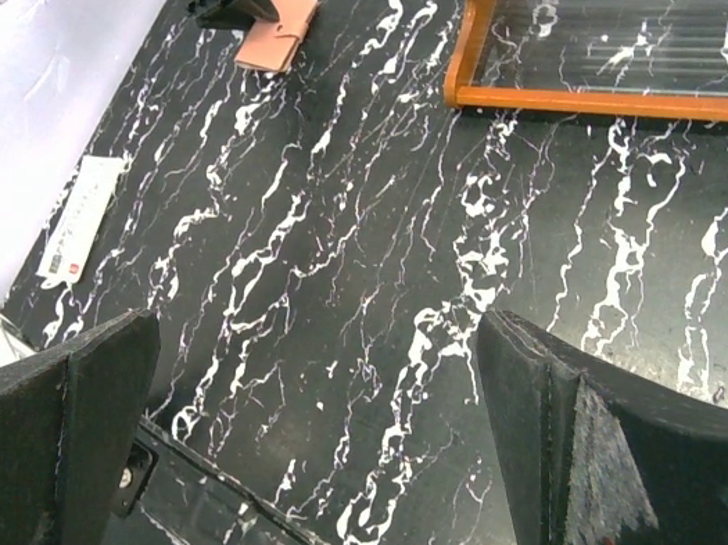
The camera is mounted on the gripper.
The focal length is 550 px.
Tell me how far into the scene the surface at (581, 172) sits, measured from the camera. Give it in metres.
0.465 m

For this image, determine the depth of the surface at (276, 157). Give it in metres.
0.606 m

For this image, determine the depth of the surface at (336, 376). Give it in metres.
0.498 m

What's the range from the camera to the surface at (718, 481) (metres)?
0.064 m

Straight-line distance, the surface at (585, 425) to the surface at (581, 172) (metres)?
0.418 m

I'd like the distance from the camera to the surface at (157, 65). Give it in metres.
0.747 m

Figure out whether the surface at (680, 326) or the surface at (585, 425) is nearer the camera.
the surface at (585, 425)

